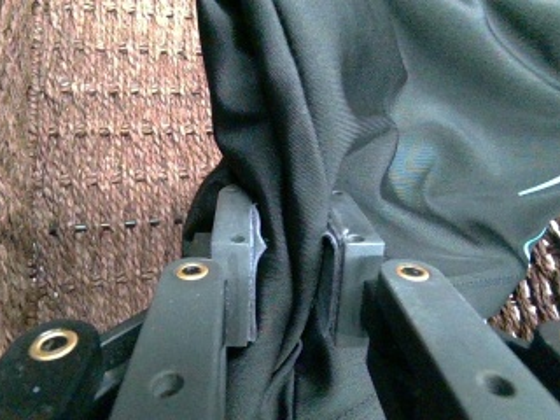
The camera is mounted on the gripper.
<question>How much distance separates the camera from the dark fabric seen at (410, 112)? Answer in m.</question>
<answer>0.14 metres</answer>
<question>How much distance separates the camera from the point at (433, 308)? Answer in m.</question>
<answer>0.07 metres</answer>
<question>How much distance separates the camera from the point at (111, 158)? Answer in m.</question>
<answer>0.19 metres</answer>
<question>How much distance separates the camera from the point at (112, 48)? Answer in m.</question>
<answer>0.21 metres</answer>
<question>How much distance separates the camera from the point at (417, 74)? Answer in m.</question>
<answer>0.14 metres</answer>
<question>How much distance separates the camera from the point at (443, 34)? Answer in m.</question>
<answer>0.13 metres</answer>
